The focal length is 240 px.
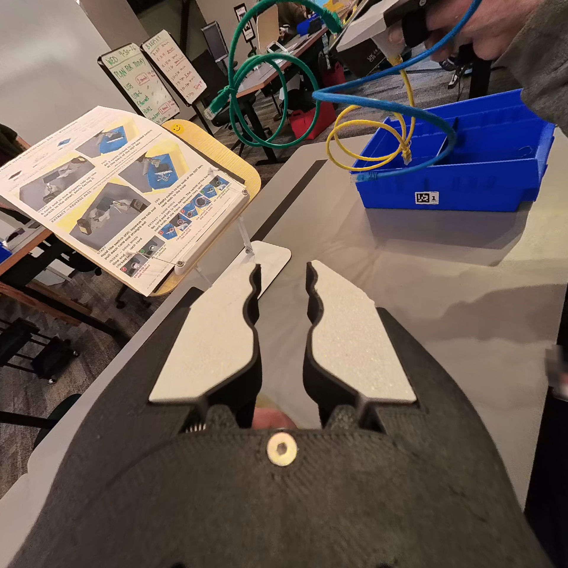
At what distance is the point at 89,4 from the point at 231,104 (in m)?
6.488

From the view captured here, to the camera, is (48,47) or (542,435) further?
(48,47)

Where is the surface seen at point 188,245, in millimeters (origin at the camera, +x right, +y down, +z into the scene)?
(-172, -70, 430)

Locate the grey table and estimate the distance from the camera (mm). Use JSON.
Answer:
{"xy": [415, 307], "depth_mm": 377}

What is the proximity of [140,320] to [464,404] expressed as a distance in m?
2.249

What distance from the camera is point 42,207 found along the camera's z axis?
39.8cm

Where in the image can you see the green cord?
(261, 101)

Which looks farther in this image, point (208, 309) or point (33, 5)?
point (33, 5)

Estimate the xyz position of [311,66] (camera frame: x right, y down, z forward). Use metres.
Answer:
(0.323, -2.511, 2.750)

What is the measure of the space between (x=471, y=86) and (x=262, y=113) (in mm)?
3729

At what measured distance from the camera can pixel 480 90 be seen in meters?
1.367

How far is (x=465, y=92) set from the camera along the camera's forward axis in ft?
6.360

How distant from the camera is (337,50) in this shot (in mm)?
299

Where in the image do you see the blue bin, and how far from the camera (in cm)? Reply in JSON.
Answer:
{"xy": [461, 187], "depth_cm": 40.6}

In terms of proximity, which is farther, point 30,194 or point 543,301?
point 30,194

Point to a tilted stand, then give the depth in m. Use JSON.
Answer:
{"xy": [250, 176], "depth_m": 0.510}

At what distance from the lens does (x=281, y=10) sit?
2.691 m

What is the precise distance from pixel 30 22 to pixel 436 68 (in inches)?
184.74

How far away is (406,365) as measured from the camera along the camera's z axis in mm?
71

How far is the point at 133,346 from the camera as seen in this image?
24.56 inches

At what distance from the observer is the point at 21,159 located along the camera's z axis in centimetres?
46.9
